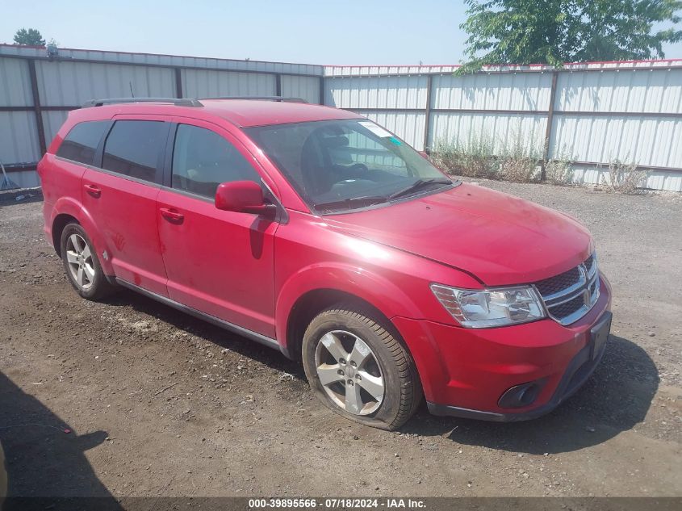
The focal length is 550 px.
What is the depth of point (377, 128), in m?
4.586
